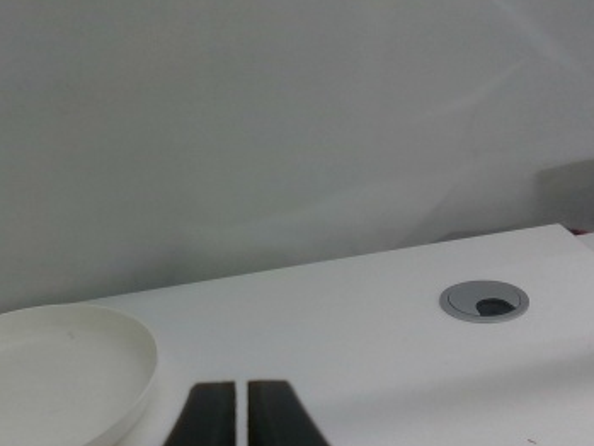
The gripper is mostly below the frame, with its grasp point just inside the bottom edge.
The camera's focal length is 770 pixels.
Which direction and how far sideways to align the fingertips with the round grommet at column 479, row 300?

17.0 cm to the right

Need depth of the round grommet at column 479, row 300 from the camera.

51.8 cm

